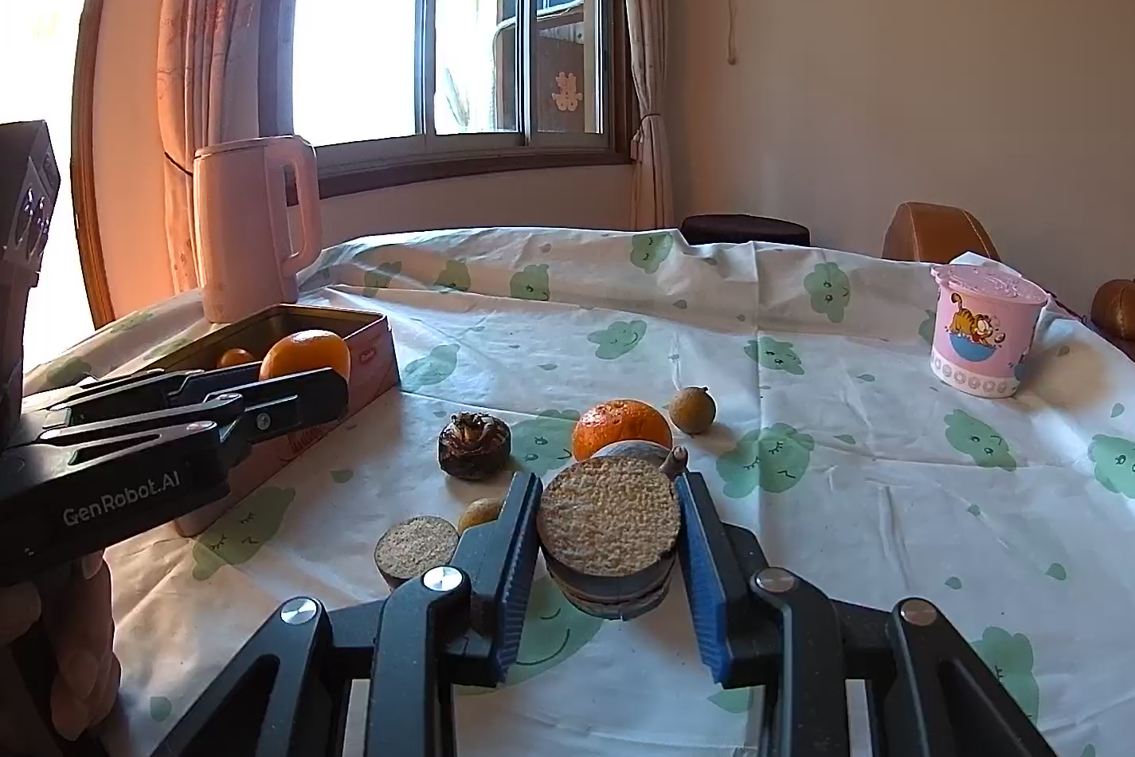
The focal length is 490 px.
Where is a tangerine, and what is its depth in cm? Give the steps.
Position in the image: (618, 419)
Edge pixels: (572, 433), (665, 420)
Apparent size = sqrt((665 - 572)^2 + (433 - 420)^2) = 94 px
Physical size ≈ 4.3 cm
Depth = focal length * physical size / apparent size = 490 * 4.3 / 94 = 22.4 cm
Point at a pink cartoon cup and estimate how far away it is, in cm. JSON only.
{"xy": [985, 322], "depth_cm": 27.2}
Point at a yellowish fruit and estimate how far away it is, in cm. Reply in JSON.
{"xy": [693, 408], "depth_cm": 26.0}
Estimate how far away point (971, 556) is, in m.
0.159
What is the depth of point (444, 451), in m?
0.228
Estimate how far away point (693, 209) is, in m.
2.604
